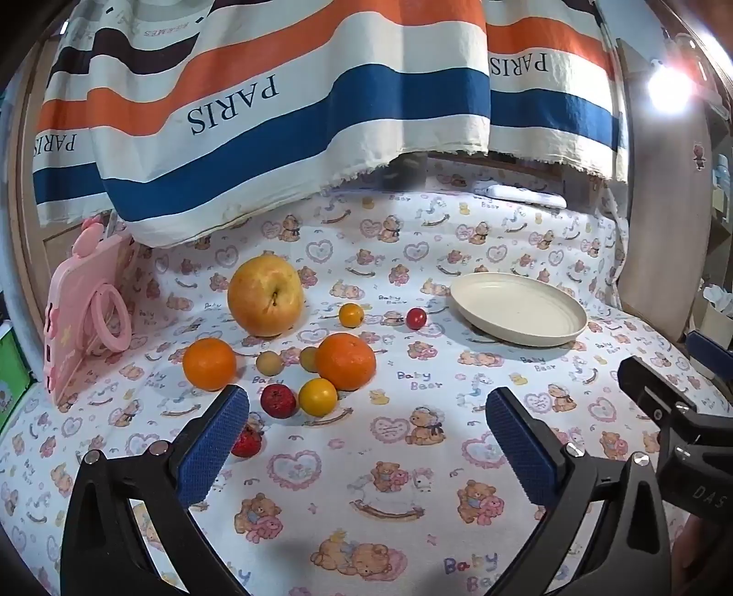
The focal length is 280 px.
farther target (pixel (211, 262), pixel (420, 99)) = pixel (211, 262)
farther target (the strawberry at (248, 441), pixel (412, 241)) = pixel (412, 241)
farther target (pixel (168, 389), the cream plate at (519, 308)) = the cream plate at (519, 308)
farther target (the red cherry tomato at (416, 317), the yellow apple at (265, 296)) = the red cherry tomato
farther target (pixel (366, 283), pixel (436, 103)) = pixel (366, 283)
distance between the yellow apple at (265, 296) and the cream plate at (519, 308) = 32 cm
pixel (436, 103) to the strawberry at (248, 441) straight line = 38 cm
